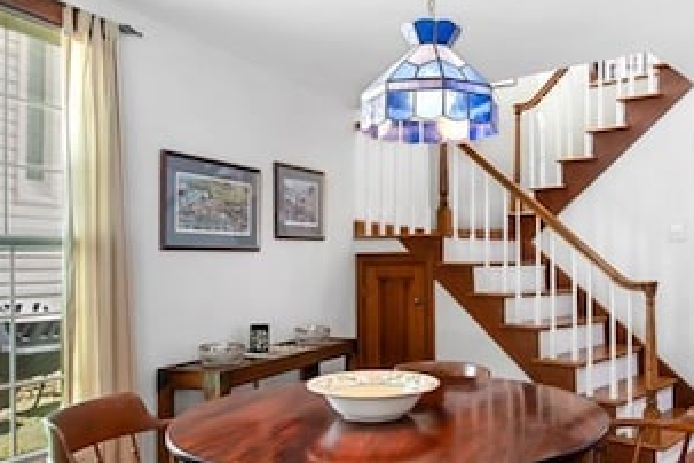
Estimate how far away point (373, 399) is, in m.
1.860
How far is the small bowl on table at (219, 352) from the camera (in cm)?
331.7
